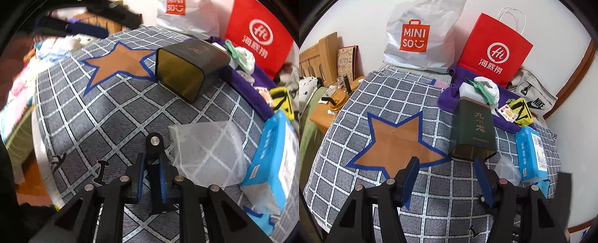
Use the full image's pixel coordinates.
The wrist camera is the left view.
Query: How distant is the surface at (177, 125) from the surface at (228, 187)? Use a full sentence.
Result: The segment joining the surface at (228, 187) and the surface at (177, 125) has a length of 10.9 centimeters.
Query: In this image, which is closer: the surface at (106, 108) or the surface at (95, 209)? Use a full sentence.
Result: Between the surface at (106, 108) and the surface at (95, 209), the one more in the foreground is the surface at (95, 209).
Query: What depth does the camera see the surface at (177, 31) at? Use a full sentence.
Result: The surface at (177, 31) appears at a camera distance of 30.6 centimeters.
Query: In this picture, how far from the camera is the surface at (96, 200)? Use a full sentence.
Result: The distance from the camera to the surface at (96, 200) is 5.5 centimeters.
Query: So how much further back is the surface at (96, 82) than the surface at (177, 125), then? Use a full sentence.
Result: Measured from the camera, the surface at (96, 82) sits behind the surface at (177, 125) by 3.0 centimeters.
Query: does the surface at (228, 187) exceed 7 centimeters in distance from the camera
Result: yes
